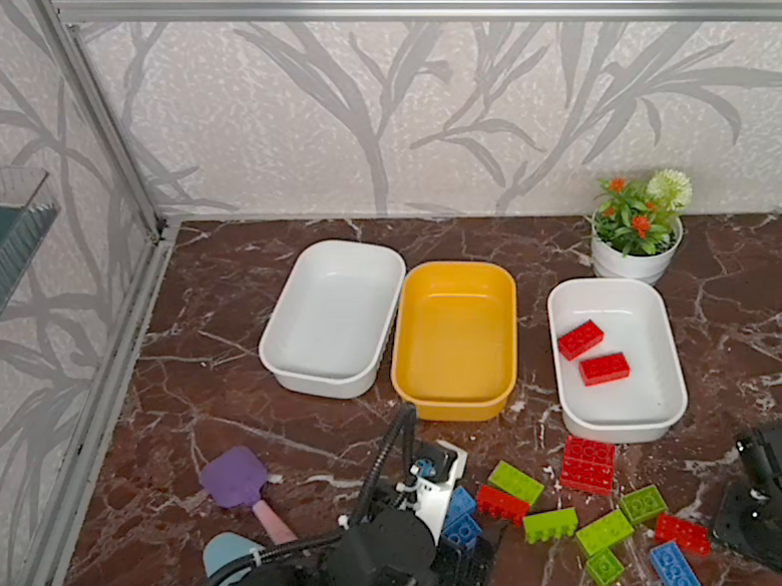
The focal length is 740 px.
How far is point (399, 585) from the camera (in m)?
0.575
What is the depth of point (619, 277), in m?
1.070
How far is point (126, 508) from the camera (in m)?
0.918
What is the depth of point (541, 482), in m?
0.931
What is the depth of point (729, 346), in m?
1.075
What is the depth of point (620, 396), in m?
1.005
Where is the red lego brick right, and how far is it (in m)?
(572, 345), 1.039 m
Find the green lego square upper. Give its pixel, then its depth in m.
(645, 504), 0.901 m
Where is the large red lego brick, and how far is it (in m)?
(585, 466), 0.942 m
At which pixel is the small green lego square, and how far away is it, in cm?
(605, 568), 85.1 cm
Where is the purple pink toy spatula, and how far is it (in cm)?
(233, 478), 94.0 cm
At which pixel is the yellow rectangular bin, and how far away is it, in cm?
(453, 358), 104.8 cm
